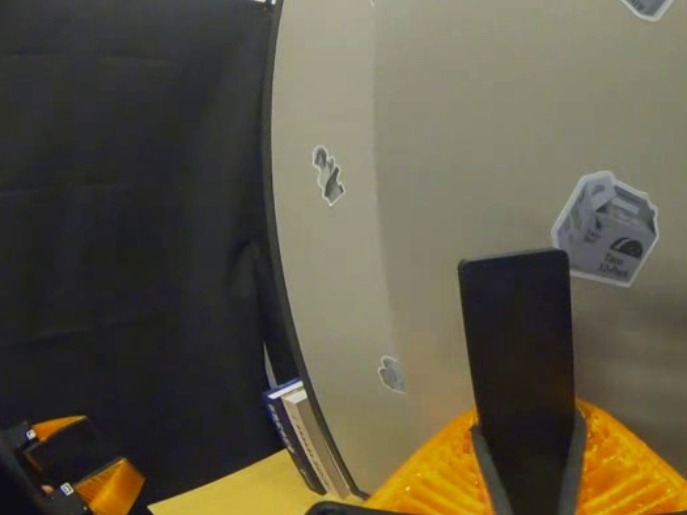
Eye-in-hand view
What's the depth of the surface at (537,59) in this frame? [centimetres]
roughly 12.0cm
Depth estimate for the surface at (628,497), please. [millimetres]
roughly 64mm
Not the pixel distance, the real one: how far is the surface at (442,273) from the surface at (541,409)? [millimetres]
roughly 65mm
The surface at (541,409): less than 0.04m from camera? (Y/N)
N
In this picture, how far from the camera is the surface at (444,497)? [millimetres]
roughly 84mm
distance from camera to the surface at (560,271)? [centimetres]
roughly 9.5cm
